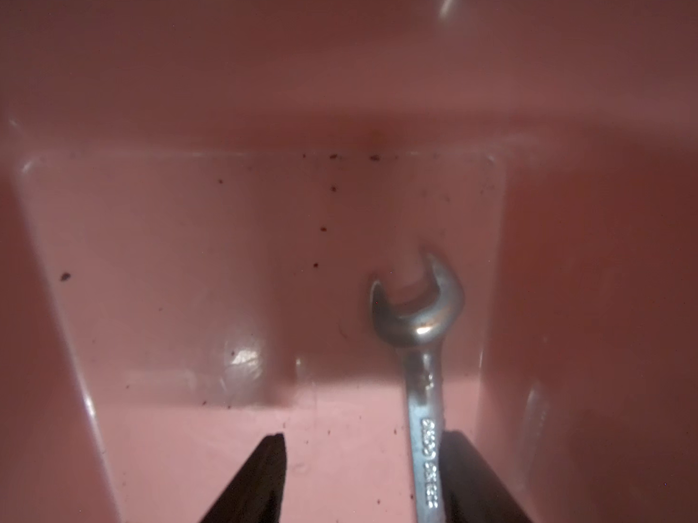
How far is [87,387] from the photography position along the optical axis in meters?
0.111

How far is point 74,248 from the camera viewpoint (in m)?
0.097

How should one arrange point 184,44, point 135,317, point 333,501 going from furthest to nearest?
1. point 333,501
2. point 135,317
3. point 184,44

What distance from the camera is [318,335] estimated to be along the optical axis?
0.355ft

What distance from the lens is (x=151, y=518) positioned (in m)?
0.127

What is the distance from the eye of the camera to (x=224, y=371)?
0.111 metres

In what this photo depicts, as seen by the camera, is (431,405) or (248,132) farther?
(431,405)

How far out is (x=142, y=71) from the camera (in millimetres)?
84

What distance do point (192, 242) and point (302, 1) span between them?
6.9 centimetres

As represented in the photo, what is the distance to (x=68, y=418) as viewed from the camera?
0.109 metres

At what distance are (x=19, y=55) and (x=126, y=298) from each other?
0.063 m

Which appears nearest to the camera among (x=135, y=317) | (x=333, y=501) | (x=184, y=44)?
(x=184, y=44)

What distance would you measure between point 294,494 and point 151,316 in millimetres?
84

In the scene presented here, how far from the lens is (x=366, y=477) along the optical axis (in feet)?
0.416

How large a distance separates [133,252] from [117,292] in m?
0.014

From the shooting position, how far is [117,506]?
12.5 cm

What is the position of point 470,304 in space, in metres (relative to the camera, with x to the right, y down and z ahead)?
(0.042, 0.014, 0.107)

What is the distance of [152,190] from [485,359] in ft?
0.389

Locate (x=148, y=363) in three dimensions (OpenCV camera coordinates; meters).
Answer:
(-0.065, 0.031, 0.109)

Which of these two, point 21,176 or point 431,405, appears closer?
point 21,176

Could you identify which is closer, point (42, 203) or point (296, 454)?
point (42, 203)

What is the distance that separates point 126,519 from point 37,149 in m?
0.126

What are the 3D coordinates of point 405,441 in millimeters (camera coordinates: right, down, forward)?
(22, 65, 123)
